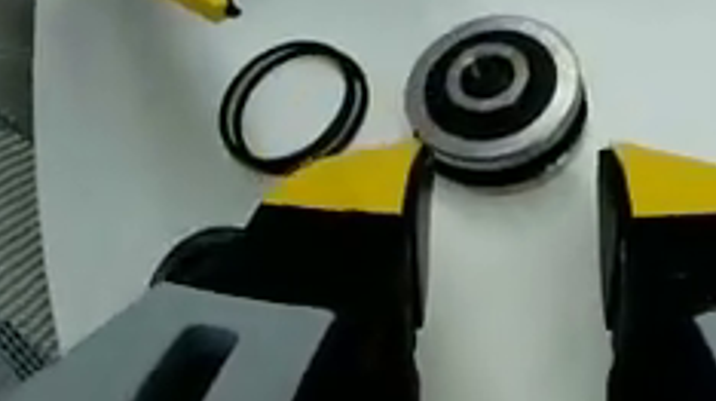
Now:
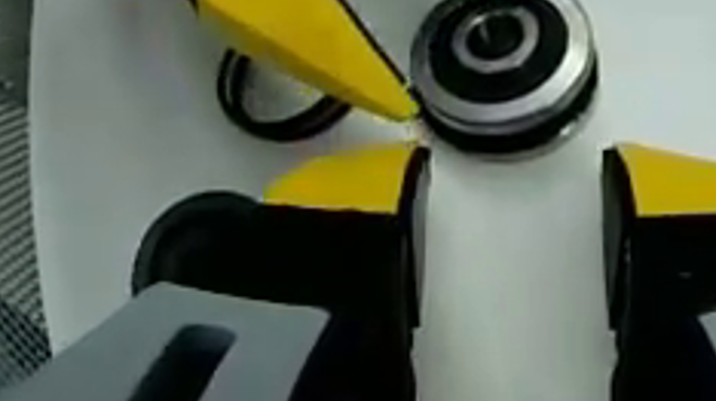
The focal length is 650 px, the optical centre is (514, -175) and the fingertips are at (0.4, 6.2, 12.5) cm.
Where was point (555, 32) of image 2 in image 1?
[544, 70]
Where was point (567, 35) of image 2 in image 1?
[556, 73]
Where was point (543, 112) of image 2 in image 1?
[535, 147]
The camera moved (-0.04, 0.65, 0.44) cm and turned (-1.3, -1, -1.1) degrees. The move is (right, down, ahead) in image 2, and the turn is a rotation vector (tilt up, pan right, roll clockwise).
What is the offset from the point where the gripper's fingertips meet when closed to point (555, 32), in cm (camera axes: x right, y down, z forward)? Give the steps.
Match in image 1: (544, 70)
Lens distortion: too large to triangulate
Depth ≈ 13.6 cm
Right of the camera ≈ 0.9 cm
Down from the camera ≈ 4.5 cm
From the fingertips = (right, down, depth) − fingertips = (0.9, 4.5, 13.6) − (0.4, 6.2, 12.5) = (0.5, -1.7, 1.1) cm
Between the fingers? maybe
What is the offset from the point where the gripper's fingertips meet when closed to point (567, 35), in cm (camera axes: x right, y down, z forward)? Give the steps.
Match in image 1: (556, 73)
Lens distortion: too large to triangulate
Depth ≈ 13.6 cm
Right of the camera ≈ 1.2 cm
Down from the camera ≈ 4.6 cm
From the fingertips = (right, down, depth) − fingertips = (1.2, 4.6, 13.6) − (0.4, 6.2, 12.5) = (0.8, -1.6, 1.1) cm
Between the fingers? maybe
